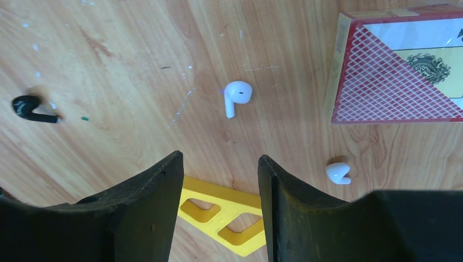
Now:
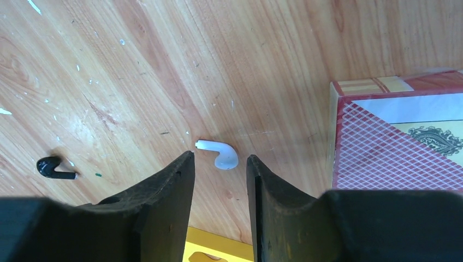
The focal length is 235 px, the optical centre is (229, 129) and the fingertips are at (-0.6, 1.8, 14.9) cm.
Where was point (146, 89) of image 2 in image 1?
[149, 14]
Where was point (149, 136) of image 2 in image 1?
[148, 71]
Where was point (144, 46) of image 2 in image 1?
out of view
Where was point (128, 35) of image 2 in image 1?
out of view
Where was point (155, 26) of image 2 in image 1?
out of view
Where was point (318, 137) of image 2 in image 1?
[320, 73]
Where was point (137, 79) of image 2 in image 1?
[140, 2]
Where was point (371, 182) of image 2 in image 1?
[366, 112]
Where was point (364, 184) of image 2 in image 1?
[360, 115]
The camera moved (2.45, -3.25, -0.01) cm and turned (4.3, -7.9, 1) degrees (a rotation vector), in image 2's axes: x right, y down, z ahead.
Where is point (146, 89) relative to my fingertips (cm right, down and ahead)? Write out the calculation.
In image 1: (149, 14)
Lens distortion: small
Without the rotation = (149, 14) rotated by (-4.3, 7.9, -1) degrees = (184, 40)
Shift in y = 40 - 89 = -49 px
Pixels from centre = 40 - 129 = -89 px
Depth = (focal length · move down - pixels from centre · move ahead) / shift = (235 · (-3.25) - (-89) · (-0.01)) / (-49) = (-763.75 - 0.89) / (-49) = -764.64 / (-49) = 15.6 cm
Right of the camera = (x - centre x) · depth / focal length = (146 - 229) · 15.6 / 235 = -5.5 cm
Down from the camera = (y - centre y) · depth / focal length = (89 - 129) · 15.6 / 235 = -2.7 cm
From the fingertips = (right, down, depth) - fingertips = (-5.5, -2.7, 15.6) - (-0.6, 1.8, 14.9) = (-4.9, -4.5, 0.7) cm
Would the fingertips close on that exact spot? no
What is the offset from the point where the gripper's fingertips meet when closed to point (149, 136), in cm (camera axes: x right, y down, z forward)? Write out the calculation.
In image 1: (148, 71)
Lens distortion: small
Without the rotation = (148, 71) rotated by (-4.3, 7.9, -1) degrees = (183, 92)
Shift in y = 92 - 136 = -44 px
Pixels from centre = 92 - 129 = -37 px
Depth = (focal length · move down - pixels from centre · move ahead) / shift = (235 · (-3.25) - (-37) · (-0.01)) / (-44) = (-763.75 - 0.37) / (-44) = -764.12 / (-44) = 17.4 cm
Right of the camera = (x - centre x) · depth / focal length = (149 - 229) · 17.4 / 235 = -5.9 cm
Down from the camera = (y - centre y) · depth / focal length = (136 - 129) · 17.4 / 235 = 0.5 cm
From the fingertips = (right, down, depth) - fingertips = (-5.9, 0.5, 17.4) - (-0.6, 1.8, 14.9) = (-5.3, -1.3, 2.5) cm
Would the fingertips close on that exact spot? no
